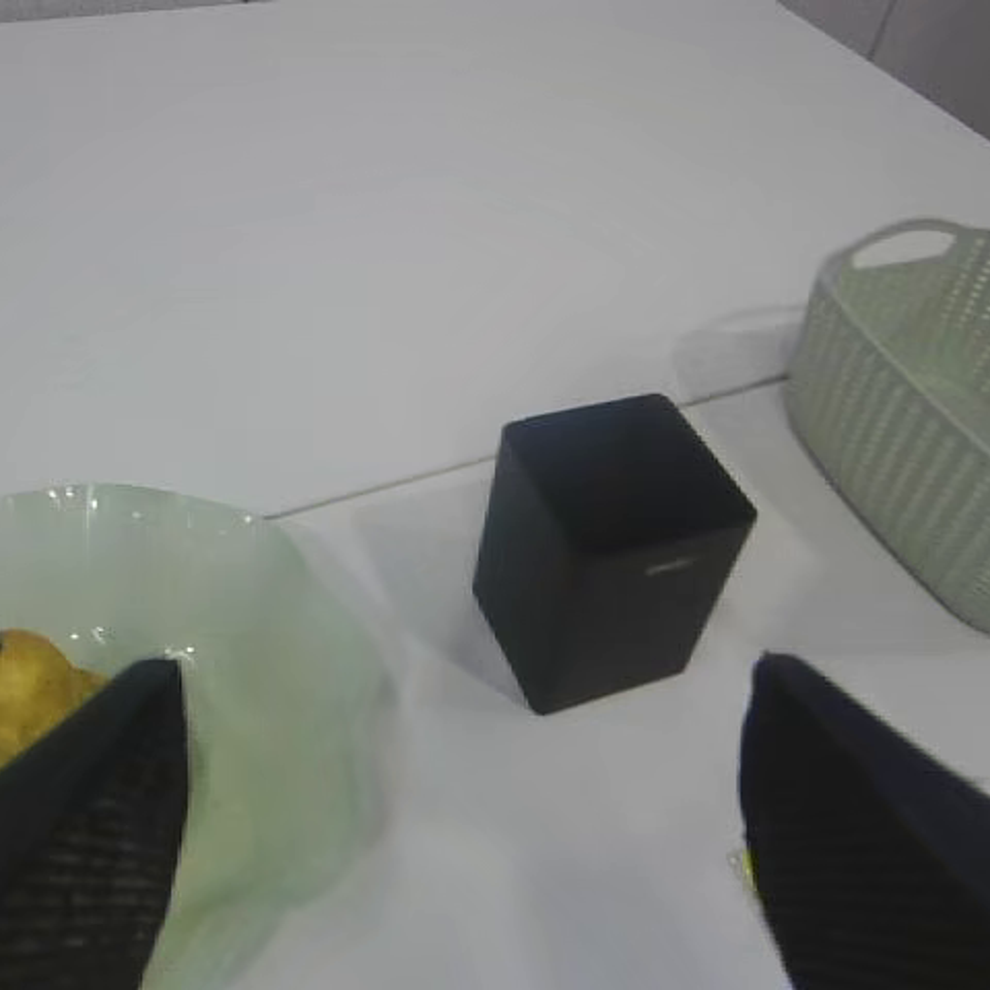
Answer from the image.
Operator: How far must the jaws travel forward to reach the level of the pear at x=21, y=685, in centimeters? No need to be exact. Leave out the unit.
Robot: 17
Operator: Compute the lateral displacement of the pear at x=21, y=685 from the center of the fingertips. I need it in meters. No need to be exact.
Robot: 0.13 to the left
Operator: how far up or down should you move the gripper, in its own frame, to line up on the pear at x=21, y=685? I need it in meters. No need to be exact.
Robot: 0.10 down
